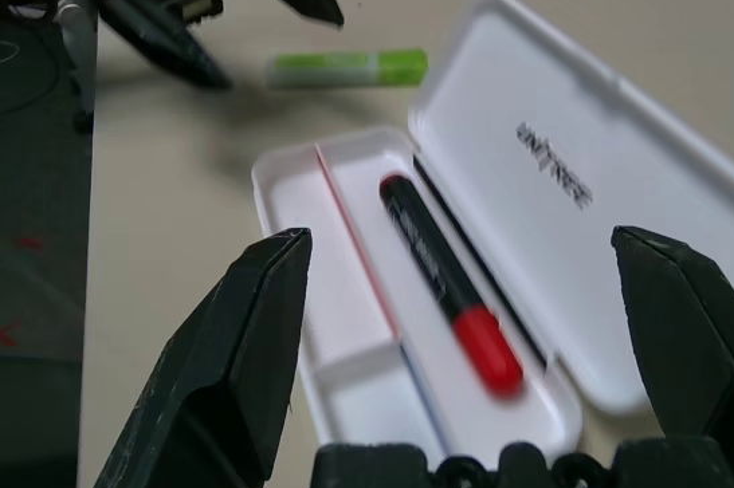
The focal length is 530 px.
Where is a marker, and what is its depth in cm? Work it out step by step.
Location: (473, 321)
Opposite edges: (434, 295), (466, 276)
Apparent span = sqrt((466 - 434)^2 + (295 - 276)^2) = 37 px
Real span: about 1.5 cm
Depth = focal length * real span / apparent span = 530 * 1.5 / 37 = 21.5 cm
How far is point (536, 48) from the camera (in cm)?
24.3
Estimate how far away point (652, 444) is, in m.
0.062
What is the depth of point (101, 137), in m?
0.322
